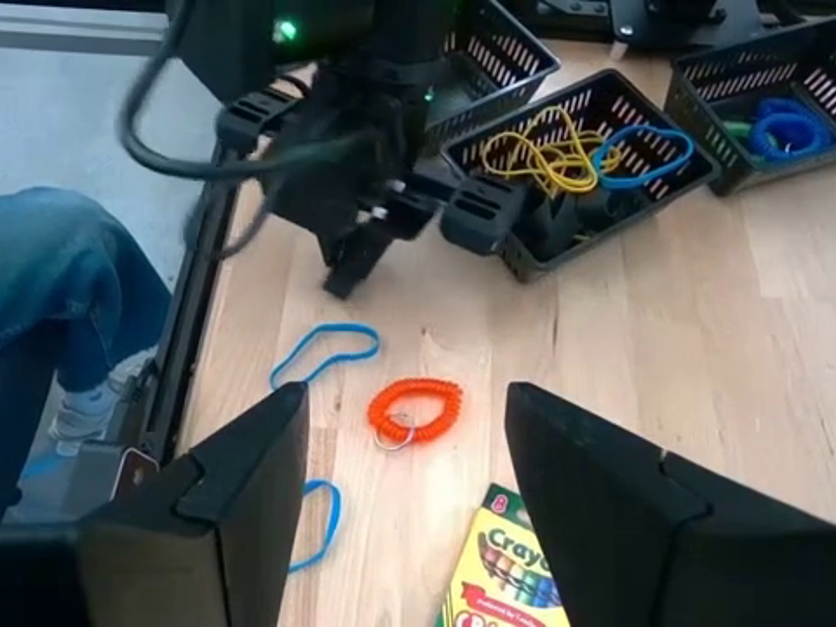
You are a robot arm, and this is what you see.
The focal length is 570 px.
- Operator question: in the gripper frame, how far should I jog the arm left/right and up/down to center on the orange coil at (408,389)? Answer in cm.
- right by 1.8 cm, then down by 11.7 cm
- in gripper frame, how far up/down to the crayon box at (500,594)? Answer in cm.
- down by 19.2 cm
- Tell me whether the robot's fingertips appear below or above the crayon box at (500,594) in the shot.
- above
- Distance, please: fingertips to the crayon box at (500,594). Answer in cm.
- 24.2 cm
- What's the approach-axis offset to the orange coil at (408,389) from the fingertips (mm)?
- 222 mm
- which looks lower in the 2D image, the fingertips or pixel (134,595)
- pixel (134,595)
